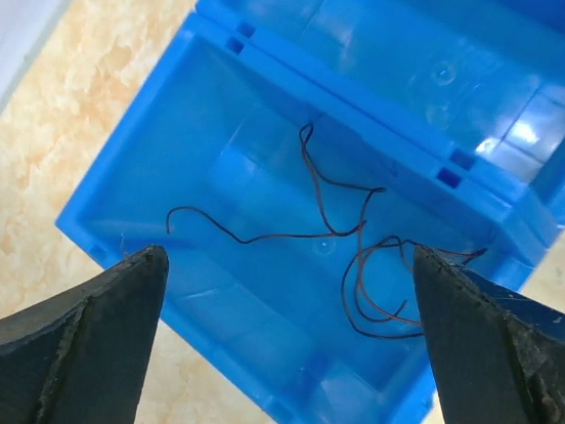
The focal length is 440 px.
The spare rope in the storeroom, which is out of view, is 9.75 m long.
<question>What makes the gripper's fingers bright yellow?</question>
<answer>They aren't yellow; they're black or dark grey</answer>
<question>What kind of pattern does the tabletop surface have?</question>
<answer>Mottled beige and tan</answer>
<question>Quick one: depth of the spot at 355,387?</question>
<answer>roughly 0.294 m</answer>
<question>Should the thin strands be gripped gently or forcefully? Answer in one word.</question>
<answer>Gently</answer>
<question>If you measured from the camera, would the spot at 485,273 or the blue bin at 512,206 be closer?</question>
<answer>the blue bin at 512,206</answer>
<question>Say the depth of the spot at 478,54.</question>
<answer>roughly 0.311 m</answer>
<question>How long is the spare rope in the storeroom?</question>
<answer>9.75 m</answer>
